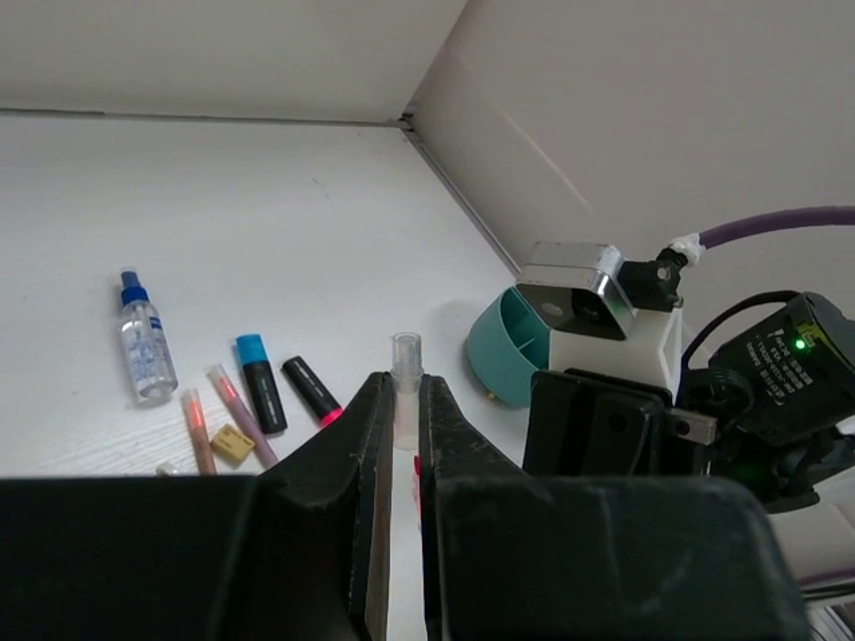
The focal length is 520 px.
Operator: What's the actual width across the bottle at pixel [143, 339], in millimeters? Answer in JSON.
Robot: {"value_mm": 37}
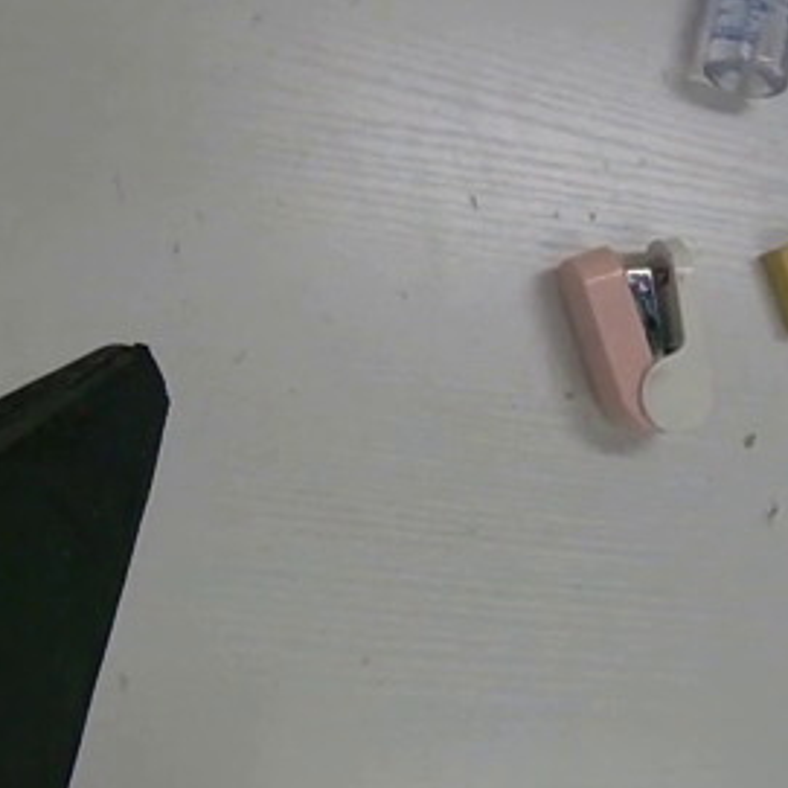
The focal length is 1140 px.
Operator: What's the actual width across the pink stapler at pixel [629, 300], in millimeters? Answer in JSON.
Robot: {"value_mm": 37}
